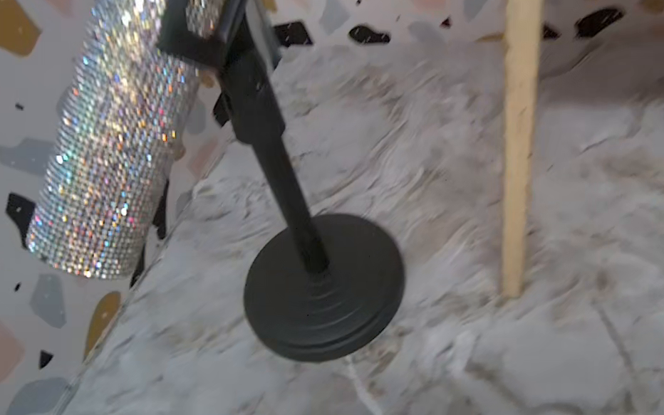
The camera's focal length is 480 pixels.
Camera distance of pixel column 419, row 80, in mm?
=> 489 mm.
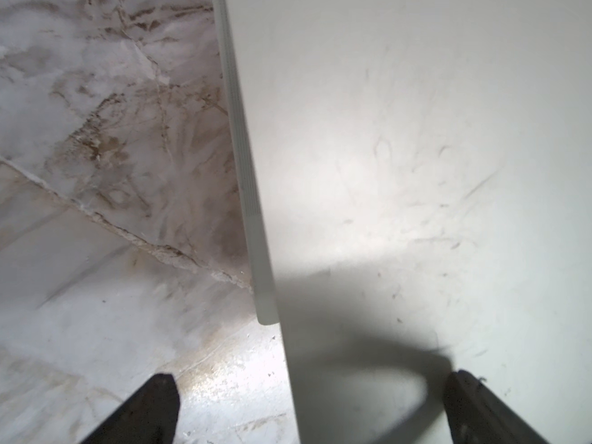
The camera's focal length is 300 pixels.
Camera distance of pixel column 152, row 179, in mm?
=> 198 mm.
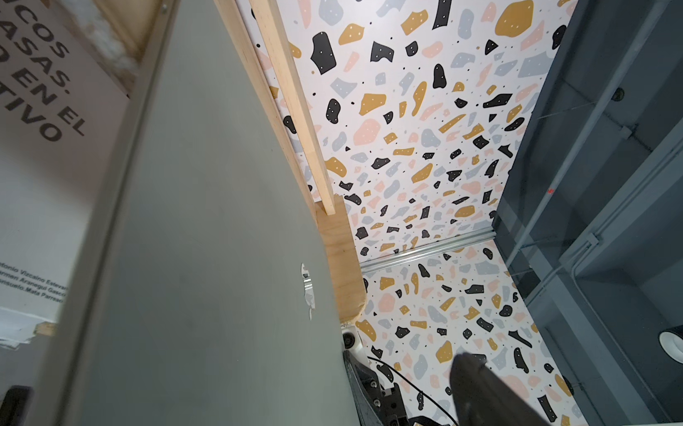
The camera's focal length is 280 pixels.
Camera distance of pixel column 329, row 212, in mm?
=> 459 mm.
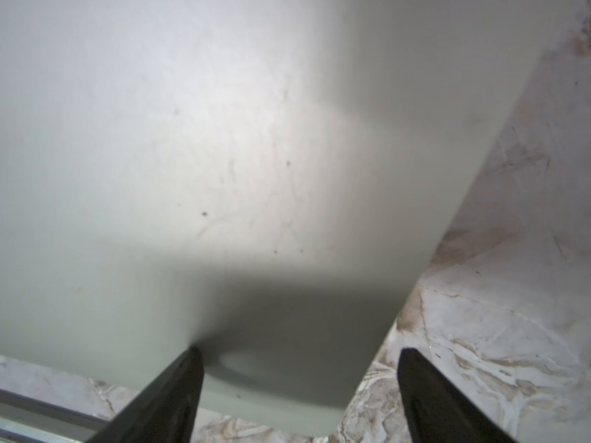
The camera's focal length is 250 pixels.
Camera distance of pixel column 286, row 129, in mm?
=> 50 mm.
